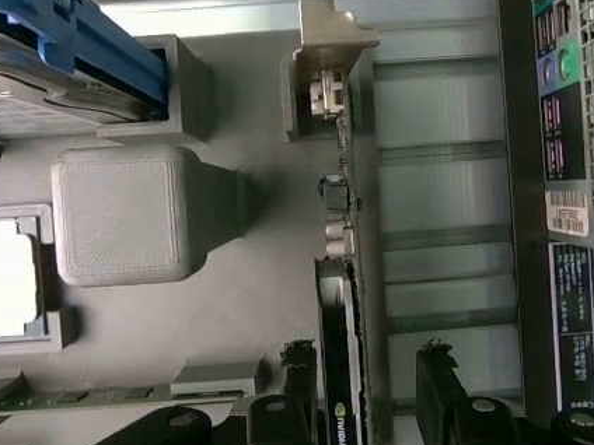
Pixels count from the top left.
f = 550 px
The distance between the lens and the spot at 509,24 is 23 centimetres.
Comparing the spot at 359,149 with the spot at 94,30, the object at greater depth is the spot at 359,149.
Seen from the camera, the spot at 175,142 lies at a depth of 24 centimetres.
